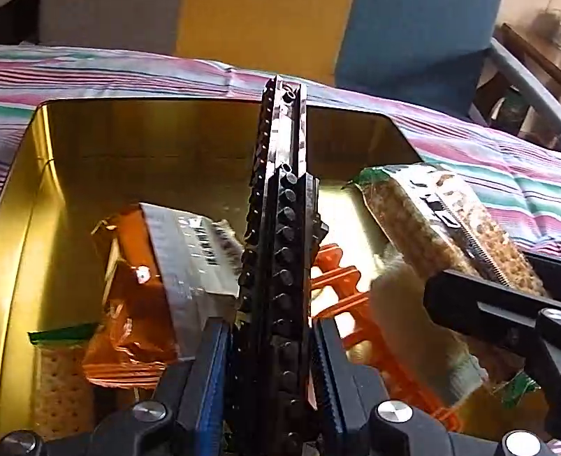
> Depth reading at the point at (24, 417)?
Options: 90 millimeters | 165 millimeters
165 millimeters
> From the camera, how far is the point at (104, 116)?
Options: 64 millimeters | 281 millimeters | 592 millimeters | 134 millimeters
281 millimeters
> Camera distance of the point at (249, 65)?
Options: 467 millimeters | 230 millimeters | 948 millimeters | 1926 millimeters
948 millimeters
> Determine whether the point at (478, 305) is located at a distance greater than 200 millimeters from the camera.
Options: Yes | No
No
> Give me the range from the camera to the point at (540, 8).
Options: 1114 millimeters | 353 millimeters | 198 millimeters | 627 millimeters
1114 millimeters
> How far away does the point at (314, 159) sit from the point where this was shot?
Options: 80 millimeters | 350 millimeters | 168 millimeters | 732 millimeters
350 millimeters
